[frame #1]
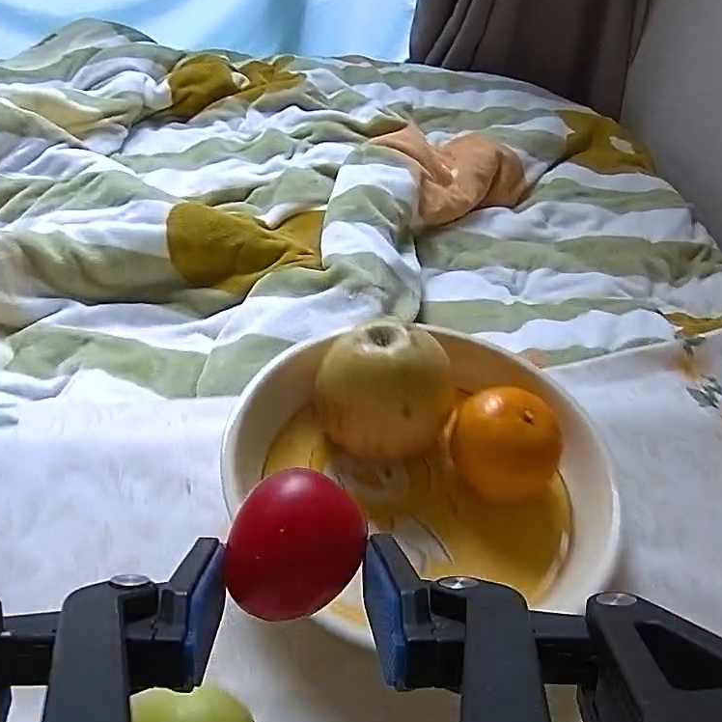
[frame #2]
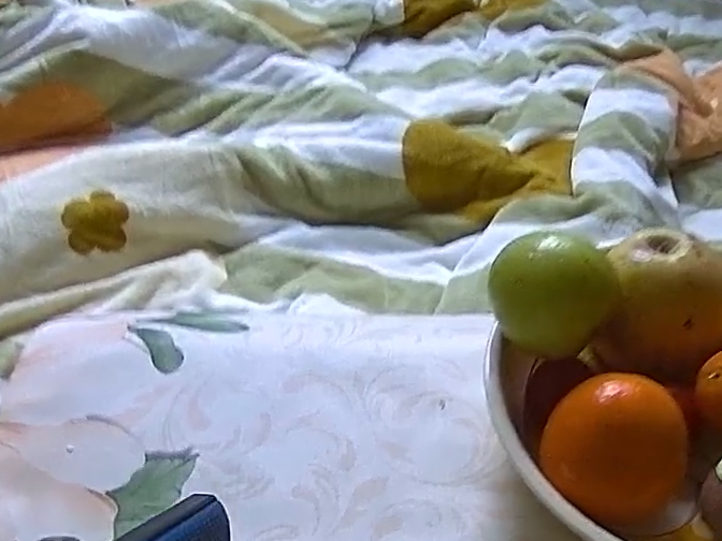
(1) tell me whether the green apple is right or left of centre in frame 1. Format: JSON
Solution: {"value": "left"}
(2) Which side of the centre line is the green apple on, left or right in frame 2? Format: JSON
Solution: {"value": "right"}
